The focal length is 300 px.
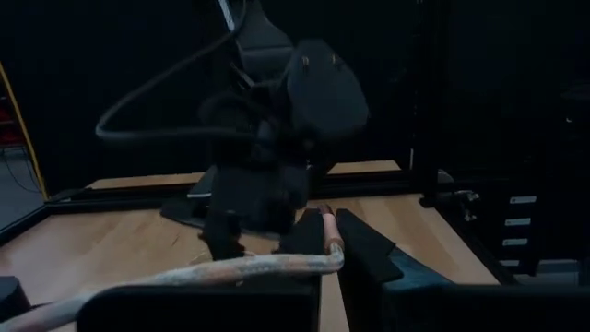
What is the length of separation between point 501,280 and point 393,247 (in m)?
0.354

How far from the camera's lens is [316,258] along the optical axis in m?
0.068

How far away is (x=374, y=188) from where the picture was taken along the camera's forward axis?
570 millimetres

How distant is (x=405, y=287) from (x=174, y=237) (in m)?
0.485

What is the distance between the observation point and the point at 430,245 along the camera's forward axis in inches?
16.16

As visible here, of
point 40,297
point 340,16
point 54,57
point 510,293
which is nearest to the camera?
point 510,293

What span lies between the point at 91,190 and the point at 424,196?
2.250 ft

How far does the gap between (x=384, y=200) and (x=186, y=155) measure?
0.822 metres

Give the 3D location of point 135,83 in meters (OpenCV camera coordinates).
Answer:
(-0.577, -0.306, 1.062)

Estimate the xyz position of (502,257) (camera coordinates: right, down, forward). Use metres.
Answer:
(0.405, 0.175, 0.582)

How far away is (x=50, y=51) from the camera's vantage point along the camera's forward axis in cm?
106.3

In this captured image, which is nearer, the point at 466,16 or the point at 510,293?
the point at 510,293

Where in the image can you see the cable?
[249, 269]

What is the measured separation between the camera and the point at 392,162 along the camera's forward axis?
72.5 centimetres

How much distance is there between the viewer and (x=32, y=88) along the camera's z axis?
1.124 m

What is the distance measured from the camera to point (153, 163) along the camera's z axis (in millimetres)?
1153

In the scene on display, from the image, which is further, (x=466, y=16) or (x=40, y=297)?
(x=466, y=16)

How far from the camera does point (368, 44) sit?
840 millimetres
